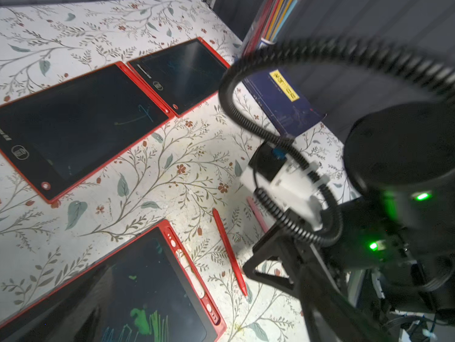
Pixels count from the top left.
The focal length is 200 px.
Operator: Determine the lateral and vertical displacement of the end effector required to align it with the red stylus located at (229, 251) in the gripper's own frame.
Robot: 1.4 inches right, then 5.9 inches down
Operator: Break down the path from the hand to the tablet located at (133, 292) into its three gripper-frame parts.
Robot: 3.1 inches left, then 5.4 inches down, then 3.0 inches forward
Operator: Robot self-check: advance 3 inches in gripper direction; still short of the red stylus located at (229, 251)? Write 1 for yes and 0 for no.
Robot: 1
